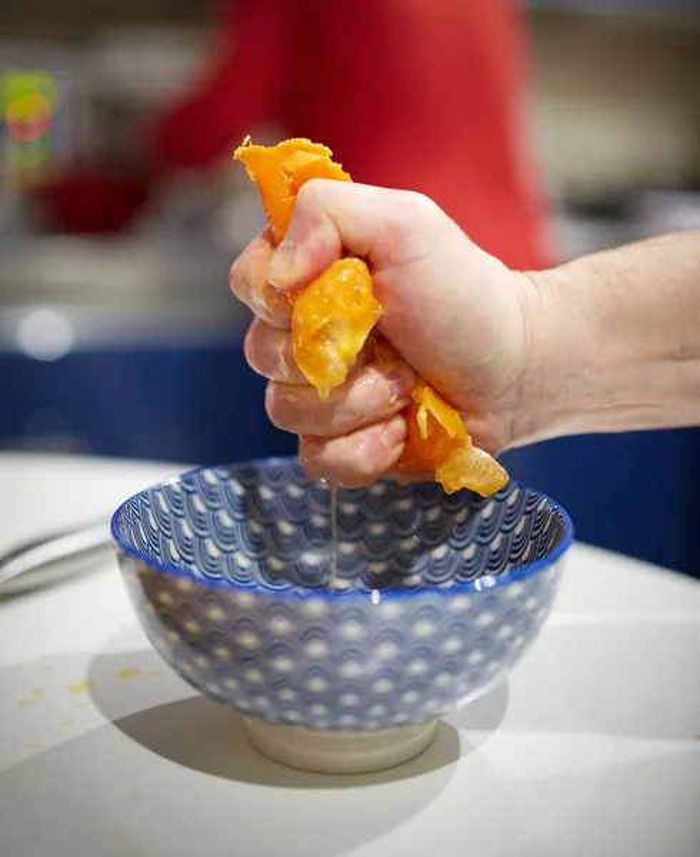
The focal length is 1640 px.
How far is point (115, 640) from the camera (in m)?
0.658
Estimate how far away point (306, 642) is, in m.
0.517
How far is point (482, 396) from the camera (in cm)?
65.7
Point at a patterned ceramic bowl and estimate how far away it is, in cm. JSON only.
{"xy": [353, 630], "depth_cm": 51.4}
